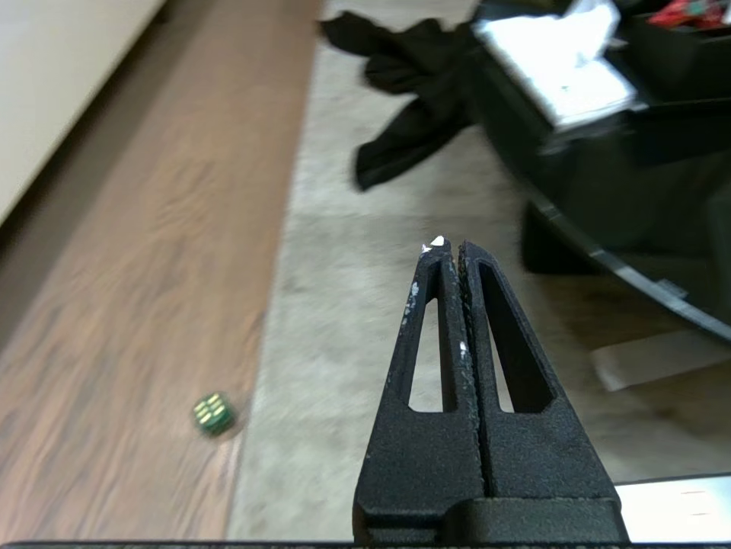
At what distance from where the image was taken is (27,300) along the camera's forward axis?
0.950 m

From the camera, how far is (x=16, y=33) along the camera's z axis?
0.921 m

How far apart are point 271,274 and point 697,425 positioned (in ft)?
2.567

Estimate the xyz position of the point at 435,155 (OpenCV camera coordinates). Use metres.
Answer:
(0.158, -0.271, 1.145)

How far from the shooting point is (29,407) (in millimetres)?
832

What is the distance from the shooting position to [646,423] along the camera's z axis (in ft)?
2.510

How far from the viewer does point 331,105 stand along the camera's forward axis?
1262 mm

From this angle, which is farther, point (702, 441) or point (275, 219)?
point (275, 219)

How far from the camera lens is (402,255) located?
98.1cm

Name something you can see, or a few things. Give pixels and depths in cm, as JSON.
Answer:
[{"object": "green die", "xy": [213, 414], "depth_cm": 76.3}]

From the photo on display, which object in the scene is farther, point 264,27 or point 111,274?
point 264,27

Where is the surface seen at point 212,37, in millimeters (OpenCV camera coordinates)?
(-434, -666, 1458)

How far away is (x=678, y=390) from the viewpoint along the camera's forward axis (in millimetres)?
793

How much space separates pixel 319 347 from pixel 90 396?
0.369 meters

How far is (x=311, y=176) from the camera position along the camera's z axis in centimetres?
111.7

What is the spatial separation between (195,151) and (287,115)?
234 mm

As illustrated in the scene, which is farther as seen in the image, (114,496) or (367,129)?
(367,129)

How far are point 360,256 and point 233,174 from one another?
0.364 meters
